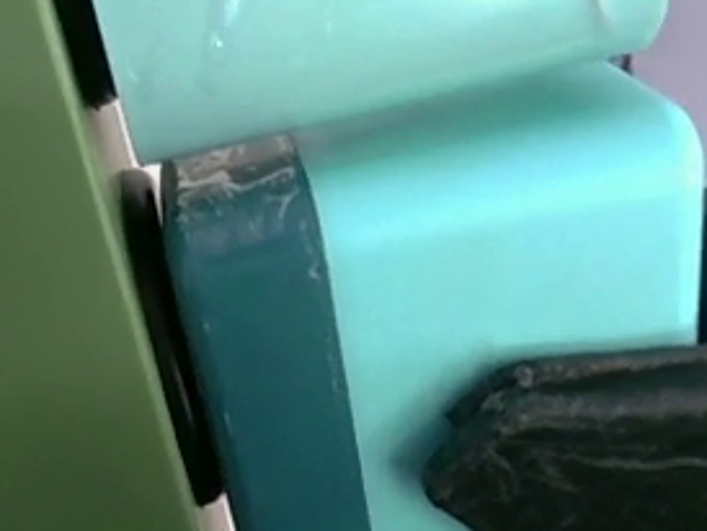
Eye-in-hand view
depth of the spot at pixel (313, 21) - 7.9 cm.
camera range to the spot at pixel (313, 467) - 9.0 cm.
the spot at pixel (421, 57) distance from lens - 8.3 cm.
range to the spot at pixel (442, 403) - 8.9 cm.
